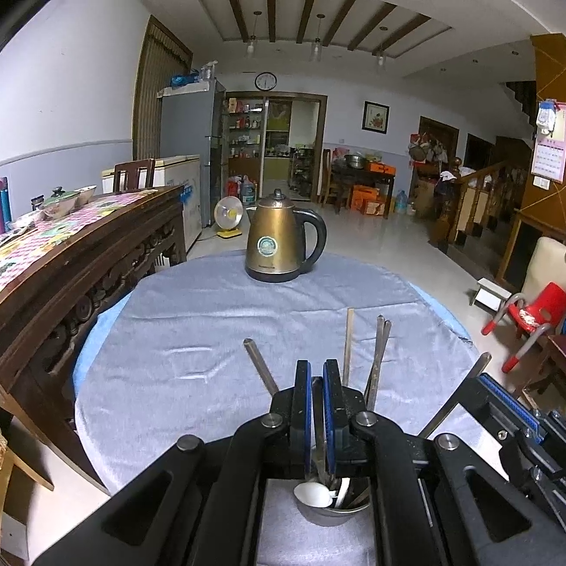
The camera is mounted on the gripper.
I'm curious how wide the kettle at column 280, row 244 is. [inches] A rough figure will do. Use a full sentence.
The kettle at column 280, row 244 is approximately 8 in in width.
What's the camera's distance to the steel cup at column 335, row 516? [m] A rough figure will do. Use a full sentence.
Looking through the camera, the steel cup at column 335, row 516 is about 0.19 m away.
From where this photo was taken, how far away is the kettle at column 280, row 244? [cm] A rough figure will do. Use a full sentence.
From where the picture was taken, the kettle at column 280, row 244 is about 66 cm away.
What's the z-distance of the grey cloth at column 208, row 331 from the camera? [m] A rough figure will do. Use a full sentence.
Measured from the camera, the grey cloth at column 208, row 331 is 0.50 m away.
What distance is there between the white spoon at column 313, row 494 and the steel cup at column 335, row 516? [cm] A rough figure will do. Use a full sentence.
distance from the white spoon at column 313, row 494 to the steel cup at column 335, row 516 is roughly 5 cm
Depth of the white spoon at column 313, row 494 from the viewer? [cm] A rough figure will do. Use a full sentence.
The white spoon at column 313, row 494 has a depth from the camera of 18 cm.
